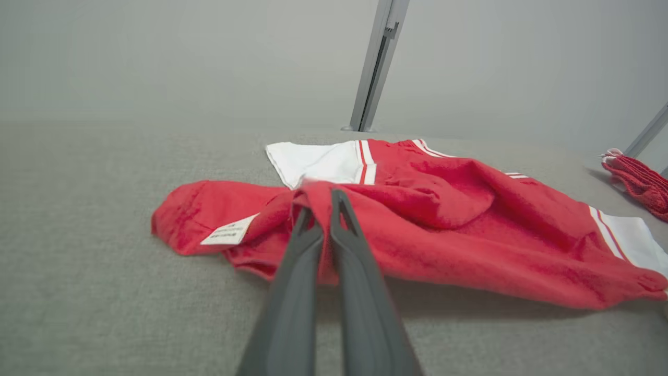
Query: Which lies at a shorter distance from the camera: the spot at pixel (460, 181) or the white care label located at (229, 232)?
Result: It looks like the white care label located at (229, 232) is nearer.
Query: Which of these two is further from the camera: the spot at pixel (105, 298), the spot at pixel (503, 58)?
Result: I'd go with the spot at pixel (503, 58).
Query: For my depth test, please say which of the spot at pixel (112, 332) and the spot at pixel (198, 173) is the farther object.
Result: The farther one is the spot at pixel (198, 173).
Query: Which is closer: the spot at pixel (542, 354), the spot at pixel (476, 69)?
Result: The spot at pixel (542, 354) is closest.
